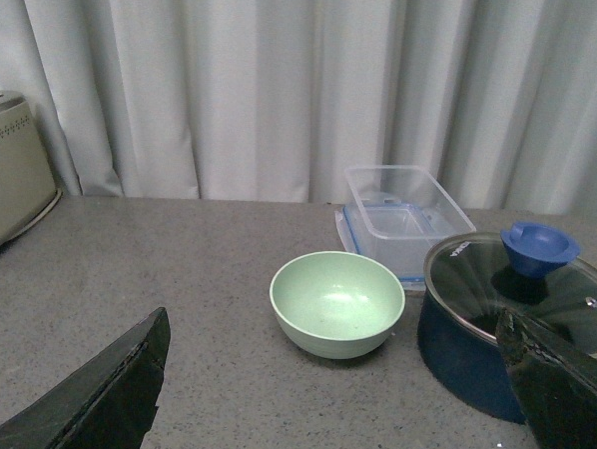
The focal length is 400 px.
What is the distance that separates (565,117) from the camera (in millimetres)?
625

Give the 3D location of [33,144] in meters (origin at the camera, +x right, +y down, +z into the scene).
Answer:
(-0.417, -0.126, 0.615)

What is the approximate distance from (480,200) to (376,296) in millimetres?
375

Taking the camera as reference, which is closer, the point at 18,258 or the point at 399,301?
the point at 399,301

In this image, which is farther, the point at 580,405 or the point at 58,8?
the point at 58,8

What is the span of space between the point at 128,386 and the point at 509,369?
8.7cm

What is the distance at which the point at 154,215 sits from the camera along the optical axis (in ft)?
2.119

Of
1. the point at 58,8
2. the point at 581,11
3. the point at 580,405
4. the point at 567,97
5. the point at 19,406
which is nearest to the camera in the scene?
the point at 580,405

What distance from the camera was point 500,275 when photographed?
0.363 m

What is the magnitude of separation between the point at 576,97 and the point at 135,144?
68.6cm

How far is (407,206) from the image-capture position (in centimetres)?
68.0

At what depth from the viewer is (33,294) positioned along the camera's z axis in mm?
476

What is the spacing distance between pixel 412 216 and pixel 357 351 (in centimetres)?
35.1

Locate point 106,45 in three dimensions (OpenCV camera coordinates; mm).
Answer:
(-282, -262, 577)

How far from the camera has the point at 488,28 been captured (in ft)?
1.920

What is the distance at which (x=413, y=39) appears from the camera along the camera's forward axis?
23.39 inches

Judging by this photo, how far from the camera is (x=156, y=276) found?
507 mm

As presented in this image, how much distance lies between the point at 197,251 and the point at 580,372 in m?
0.521

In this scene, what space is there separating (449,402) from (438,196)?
32.4 centimetres

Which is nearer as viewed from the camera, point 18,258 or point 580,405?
point 580,405

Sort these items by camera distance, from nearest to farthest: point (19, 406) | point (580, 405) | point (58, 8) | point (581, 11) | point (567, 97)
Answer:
point (580, 405), point (19, 406), point (58, 8), point (581, 11), point (567, 97)

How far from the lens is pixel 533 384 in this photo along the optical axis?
87 mm

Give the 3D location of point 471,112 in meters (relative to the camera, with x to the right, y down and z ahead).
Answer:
(0.281, -0.182, 0.648)
